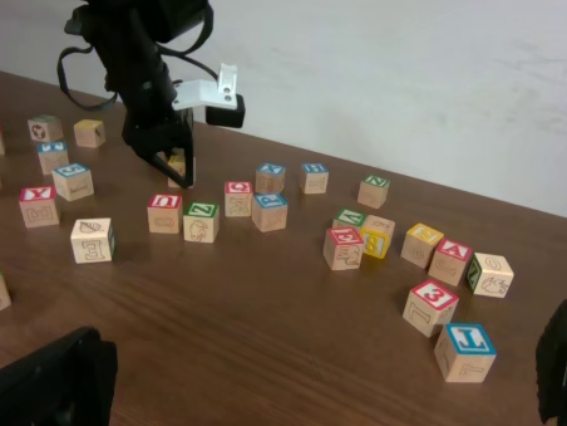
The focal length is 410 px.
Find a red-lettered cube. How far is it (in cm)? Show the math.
Position in the image: (344, 241)
Edges: (343, 228), (343, 269)
Apparent size = 269 - 228 = 41 px
Real size ≈ 4.1 cm
Depth = focal length · real size / apparent size = 410 · 4.1 / 41 = 41.0 cm
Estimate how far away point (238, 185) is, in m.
0.471
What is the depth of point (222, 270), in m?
0.383
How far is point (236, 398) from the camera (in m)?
0.271
